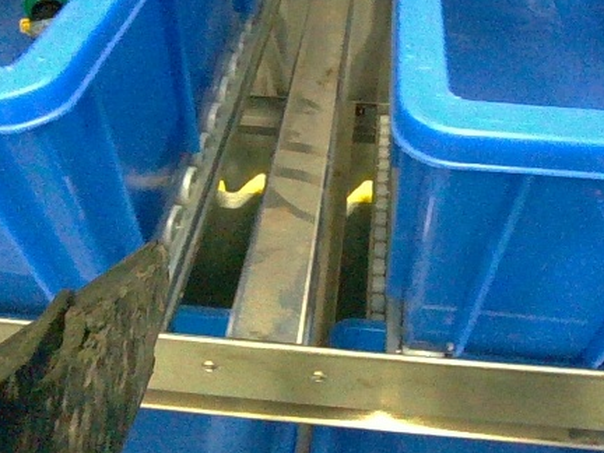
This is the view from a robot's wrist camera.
My fingers vs the metal rail @ column 298, row 157: how far apart, left to right? Answer in cm. Tell me briefly. Answer: It's 4 centimetres left.
How far ahead along the tool axis is the metal rail @ column 298, row 157 from the TCP? Answer in cm. Tell me briefly. Answer: 24 centimetres or so.
